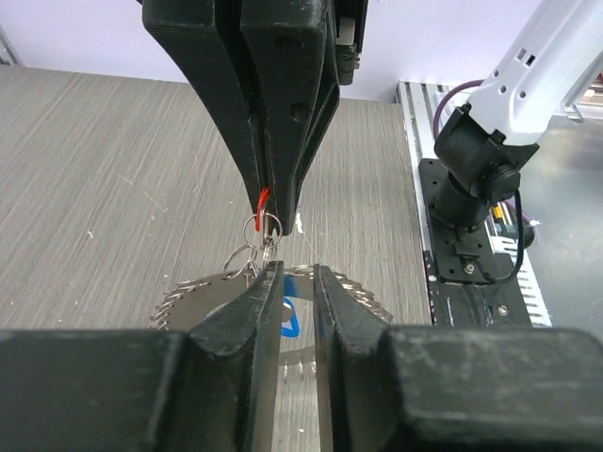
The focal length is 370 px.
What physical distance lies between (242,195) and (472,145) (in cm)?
27.8

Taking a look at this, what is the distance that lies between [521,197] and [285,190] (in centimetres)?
46.4

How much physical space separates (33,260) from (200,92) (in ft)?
1.289

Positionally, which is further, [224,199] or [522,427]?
[224,199]

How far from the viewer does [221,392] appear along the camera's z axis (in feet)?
0.173

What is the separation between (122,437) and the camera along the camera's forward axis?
0.029m

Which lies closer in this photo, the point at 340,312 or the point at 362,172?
the point at 340,312

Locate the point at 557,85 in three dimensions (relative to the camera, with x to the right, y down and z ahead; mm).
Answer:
(214, -119, 305)

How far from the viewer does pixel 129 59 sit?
66.5cm

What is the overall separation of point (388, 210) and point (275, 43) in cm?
39.9

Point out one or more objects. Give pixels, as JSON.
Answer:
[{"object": "ring", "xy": [264, 227]}, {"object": "blue tag", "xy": [288, 322]}]

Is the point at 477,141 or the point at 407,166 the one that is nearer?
the point at 477,141

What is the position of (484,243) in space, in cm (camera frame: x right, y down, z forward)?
(22.3, 1.9, 44.7)

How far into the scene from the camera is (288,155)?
0.503 ft

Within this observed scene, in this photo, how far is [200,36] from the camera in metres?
0.105

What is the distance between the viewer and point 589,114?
2.091ft

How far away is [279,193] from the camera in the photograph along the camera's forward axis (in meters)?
0.169

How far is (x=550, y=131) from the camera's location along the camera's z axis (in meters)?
0.604
